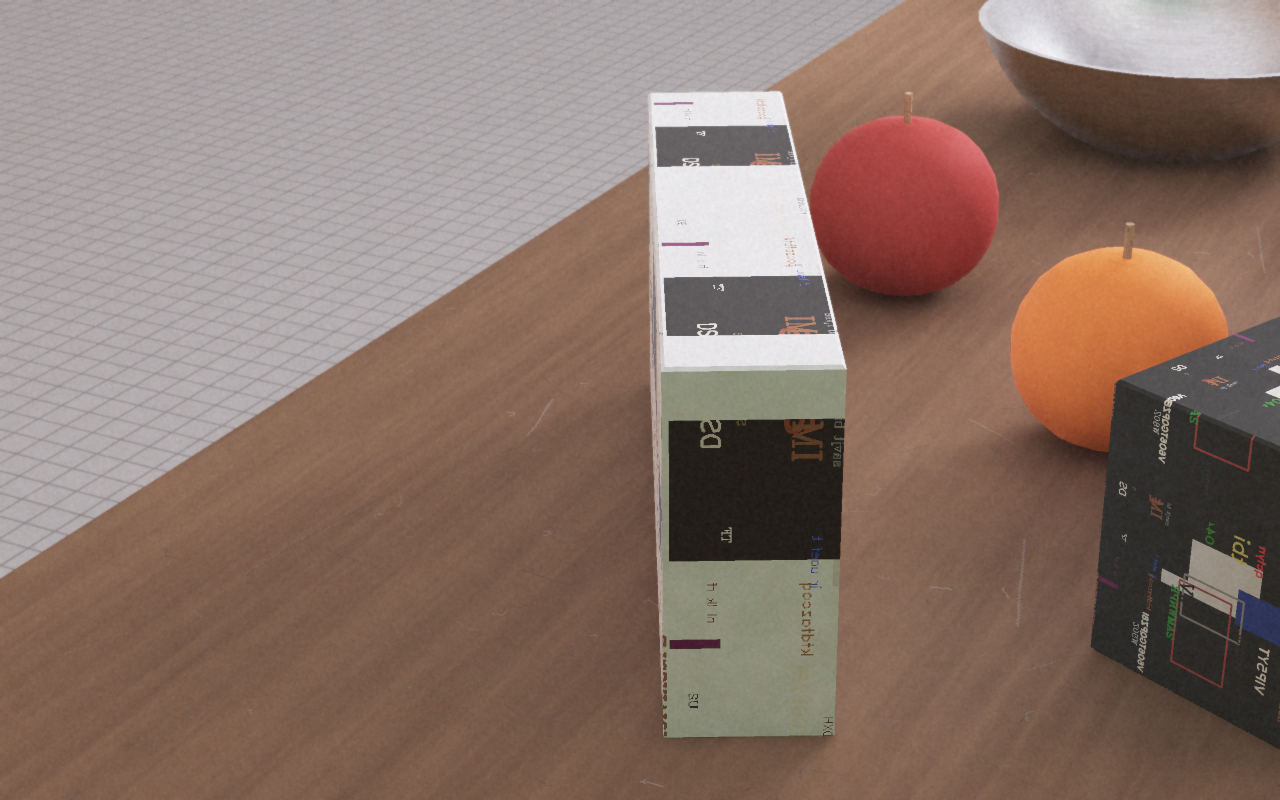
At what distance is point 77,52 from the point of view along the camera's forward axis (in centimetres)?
331.9

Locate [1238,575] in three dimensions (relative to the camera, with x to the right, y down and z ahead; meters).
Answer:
(0.134, 0.039, 0.488)

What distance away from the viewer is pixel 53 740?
501mm

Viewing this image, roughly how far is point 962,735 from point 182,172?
2.431m

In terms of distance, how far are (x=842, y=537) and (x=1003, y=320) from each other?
0.162m

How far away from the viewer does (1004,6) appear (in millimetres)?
911

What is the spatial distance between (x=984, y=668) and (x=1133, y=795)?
0.058 m

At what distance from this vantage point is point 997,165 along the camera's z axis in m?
0.860

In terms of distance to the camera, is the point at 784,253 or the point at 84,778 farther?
the point at 784,253

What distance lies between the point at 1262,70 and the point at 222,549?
20.95 inches

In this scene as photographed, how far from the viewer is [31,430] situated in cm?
211.8

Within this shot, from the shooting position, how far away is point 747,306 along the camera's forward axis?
1.606ft

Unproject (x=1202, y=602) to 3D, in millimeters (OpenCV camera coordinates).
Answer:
(129, 46, 499)

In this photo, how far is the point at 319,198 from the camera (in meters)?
2.713

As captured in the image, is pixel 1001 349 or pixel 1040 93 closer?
pixel 1001 349

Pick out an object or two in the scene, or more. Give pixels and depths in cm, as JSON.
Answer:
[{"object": "bowl", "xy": [1146, 45], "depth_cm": 94.0}]

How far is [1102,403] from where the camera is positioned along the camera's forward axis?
1.973 ft

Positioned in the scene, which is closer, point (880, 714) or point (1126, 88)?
point (880, 714)
